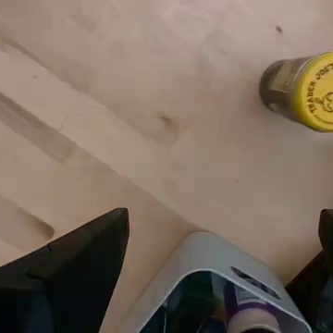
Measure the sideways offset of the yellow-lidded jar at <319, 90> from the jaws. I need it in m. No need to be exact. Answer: 0.06 right
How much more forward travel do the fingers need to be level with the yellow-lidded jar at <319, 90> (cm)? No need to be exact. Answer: 9
